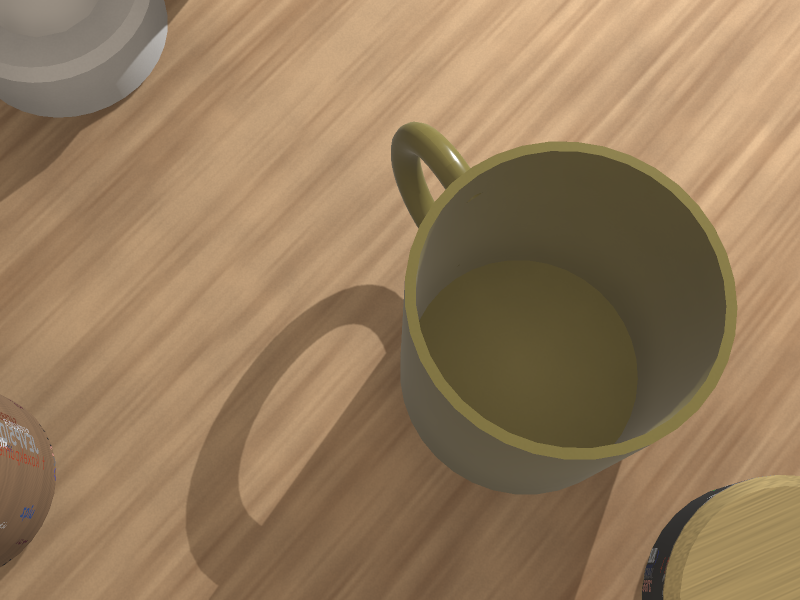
### Range to the mug @ 554,309?
0.352 meters

### Please tell me the depth of the spot at pixel 548,136 as seen from the camera.
0.377 meters

### Is it the case that the spot at pixel 639,377 lies farther from the camera than the spot at pixel 515,185?
yes

### Depth to the spot at pixel 125,70, please.
0.363 meters

### From the camera, how far is the spot at pixel 567,242?
0.332 meters

### Please tell me the depth of the spot at pixel 152,559 as seen from the camera.
0.328 meters

### Give the 3D distance separating the spot at pixel 98,98 and the mug @ 554,309.
0.194 meters

### Could you estimate how far the spot at pixel 98,98 is from the camera?
0.366 meters

